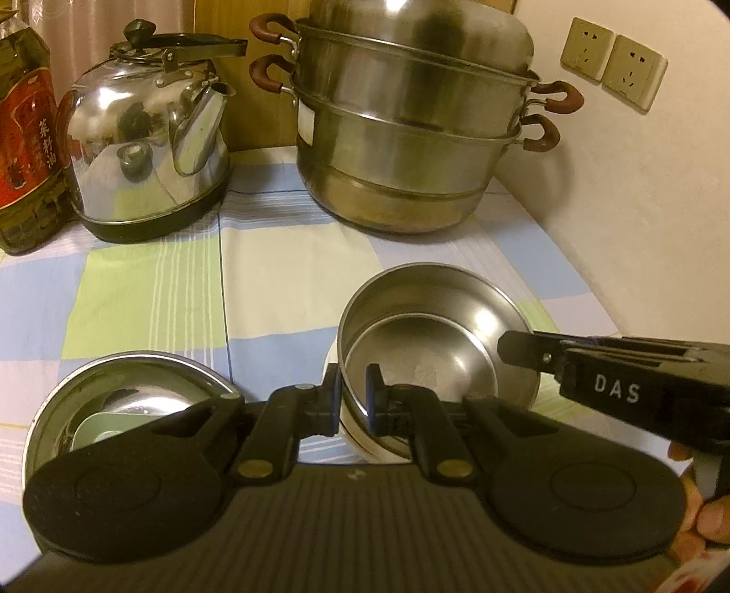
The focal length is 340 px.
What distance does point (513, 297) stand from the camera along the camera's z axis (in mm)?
370

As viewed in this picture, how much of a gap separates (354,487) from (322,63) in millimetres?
341

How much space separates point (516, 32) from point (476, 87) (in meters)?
0.093

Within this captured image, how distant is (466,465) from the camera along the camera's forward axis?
60mm

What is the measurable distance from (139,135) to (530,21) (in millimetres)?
609

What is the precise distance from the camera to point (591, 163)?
38.0 cm

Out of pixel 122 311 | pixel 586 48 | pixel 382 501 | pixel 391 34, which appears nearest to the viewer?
pixel 382 501

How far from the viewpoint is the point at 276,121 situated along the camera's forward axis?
0.484m

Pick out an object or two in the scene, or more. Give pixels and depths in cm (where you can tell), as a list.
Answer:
- steel kettle (146,151): 28.3 cm
- tall steel steamer pot (411,137): 29.8 cm
- oil bottle (25,137)
- steel plate (132,387): 21.9 cm

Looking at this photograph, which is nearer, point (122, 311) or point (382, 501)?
point (382, 501)

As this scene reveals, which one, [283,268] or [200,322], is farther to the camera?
[283,268]

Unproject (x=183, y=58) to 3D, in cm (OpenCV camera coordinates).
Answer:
(-17.4, -23.2, 25.2)

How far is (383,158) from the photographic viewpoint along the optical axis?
0.319 metres

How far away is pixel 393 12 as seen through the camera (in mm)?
222

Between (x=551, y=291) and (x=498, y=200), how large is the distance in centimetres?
19.6

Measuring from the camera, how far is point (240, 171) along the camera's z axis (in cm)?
45.6

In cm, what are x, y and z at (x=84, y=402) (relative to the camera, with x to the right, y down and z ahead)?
(-21.7, 9.1, 19.6)

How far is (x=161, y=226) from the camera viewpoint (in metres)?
0.341
